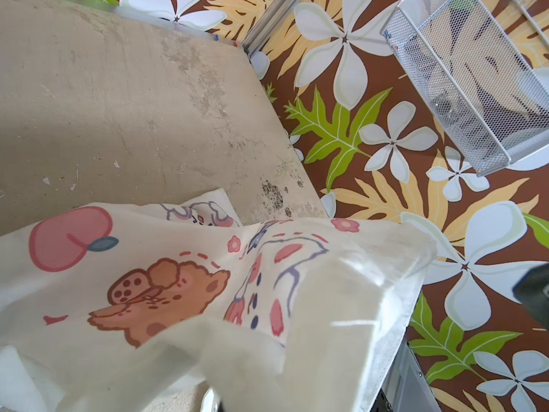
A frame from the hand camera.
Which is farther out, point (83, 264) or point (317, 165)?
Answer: point (317, 165)
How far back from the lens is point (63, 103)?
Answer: 28.0 centimeters
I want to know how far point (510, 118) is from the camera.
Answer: 47.1 centimeters
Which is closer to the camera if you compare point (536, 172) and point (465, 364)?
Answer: point (536, 172)
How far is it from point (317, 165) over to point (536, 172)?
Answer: 39.6 centimeters
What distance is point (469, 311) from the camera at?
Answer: 57.3 centimeters
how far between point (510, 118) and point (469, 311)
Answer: 35.6 centimeters
